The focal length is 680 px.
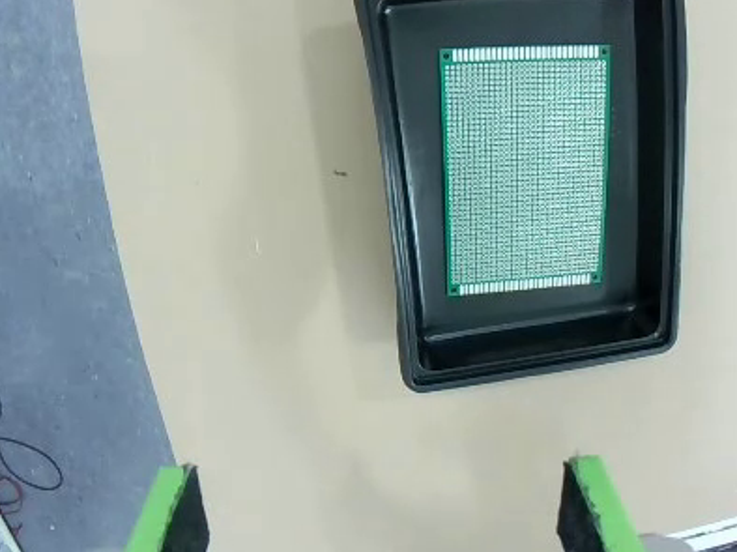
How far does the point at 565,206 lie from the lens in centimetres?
31.5

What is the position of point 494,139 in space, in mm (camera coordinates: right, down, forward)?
(58, -62, 300)

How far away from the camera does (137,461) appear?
1.474 metres

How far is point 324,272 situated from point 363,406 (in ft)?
0.269

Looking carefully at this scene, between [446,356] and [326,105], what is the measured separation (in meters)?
0.133

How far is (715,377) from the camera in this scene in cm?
36.4

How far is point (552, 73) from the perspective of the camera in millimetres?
288

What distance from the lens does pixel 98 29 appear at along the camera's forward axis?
0.896ft

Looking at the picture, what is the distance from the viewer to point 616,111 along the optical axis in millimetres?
295

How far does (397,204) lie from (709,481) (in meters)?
0.300

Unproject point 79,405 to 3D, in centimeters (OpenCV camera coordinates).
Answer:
(-64.9, 29.0, 140.4)

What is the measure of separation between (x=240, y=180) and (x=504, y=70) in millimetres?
130

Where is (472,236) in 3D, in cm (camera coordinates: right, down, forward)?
(5.0, -1.9, 31.9)

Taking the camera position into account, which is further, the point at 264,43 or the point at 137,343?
the point at 137,343

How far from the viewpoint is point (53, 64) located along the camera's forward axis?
1.100 metres

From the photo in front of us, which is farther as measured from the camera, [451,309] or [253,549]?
[253,549]

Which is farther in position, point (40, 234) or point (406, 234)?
point (40, 234)

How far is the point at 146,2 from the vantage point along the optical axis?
0.885 feet

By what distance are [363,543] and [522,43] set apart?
12.09 inches

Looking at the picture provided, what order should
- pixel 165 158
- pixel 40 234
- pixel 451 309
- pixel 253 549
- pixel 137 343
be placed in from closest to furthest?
pixel 165 158 → pixel 451 309 → pixel 253 549 → pixel 40 234 → pixel 137 343

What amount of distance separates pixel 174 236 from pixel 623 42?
9.08 inches

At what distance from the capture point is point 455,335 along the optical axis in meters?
0.339

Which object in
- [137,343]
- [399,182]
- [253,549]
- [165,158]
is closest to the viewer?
[399,182]
